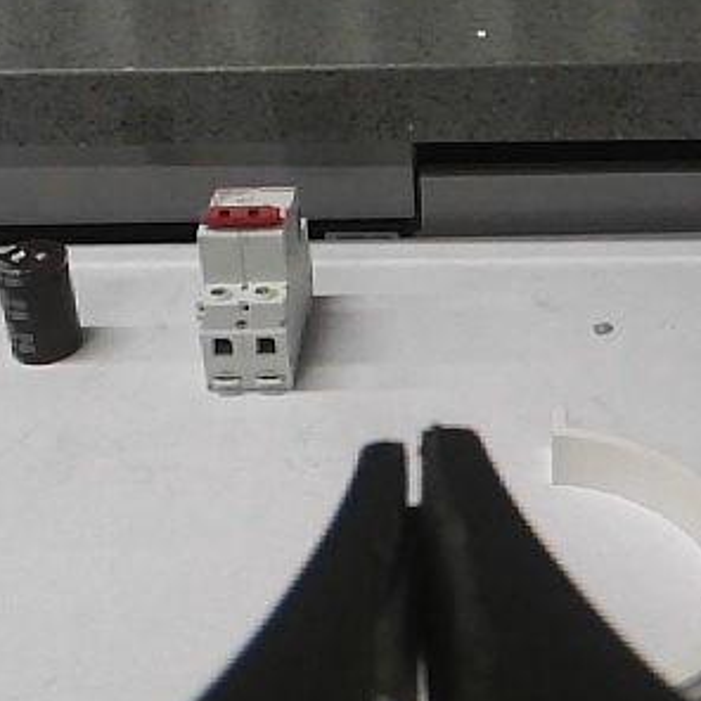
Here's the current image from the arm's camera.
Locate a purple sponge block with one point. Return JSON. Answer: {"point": null}
